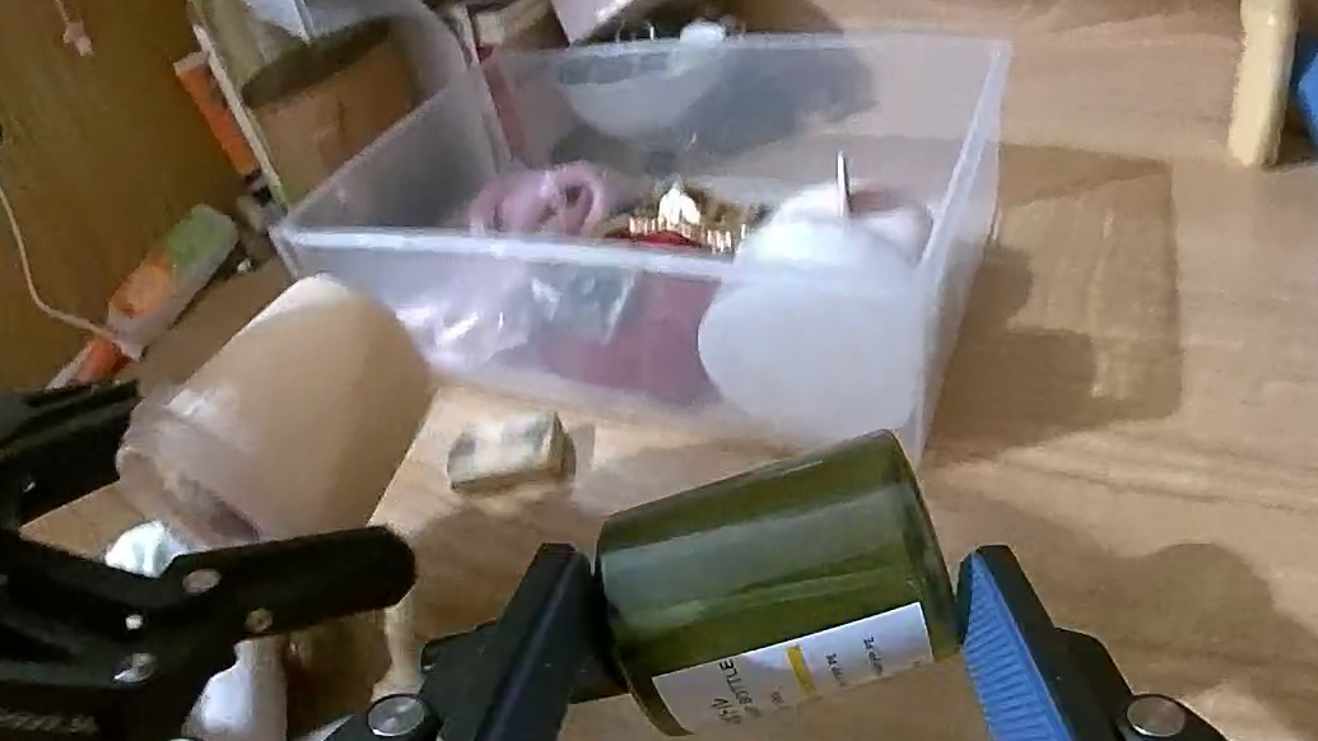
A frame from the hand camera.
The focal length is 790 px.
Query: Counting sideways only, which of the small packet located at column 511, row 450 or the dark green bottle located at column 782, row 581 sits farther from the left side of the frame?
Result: The dark green bottle.
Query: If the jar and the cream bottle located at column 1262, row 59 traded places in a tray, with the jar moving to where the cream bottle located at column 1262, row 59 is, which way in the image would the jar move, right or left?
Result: Right.
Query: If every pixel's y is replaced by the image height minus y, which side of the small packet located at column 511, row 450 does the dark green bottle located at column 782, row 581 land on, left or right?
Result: Right.
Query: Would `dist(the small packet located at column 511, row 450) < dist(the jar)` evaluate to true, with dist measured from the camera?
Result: No.
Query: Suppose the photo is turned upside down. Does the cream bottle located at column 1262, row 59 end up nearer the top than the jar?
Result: No.
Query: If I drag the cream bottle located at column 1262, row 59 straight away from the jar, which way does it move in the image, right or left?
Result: Right.
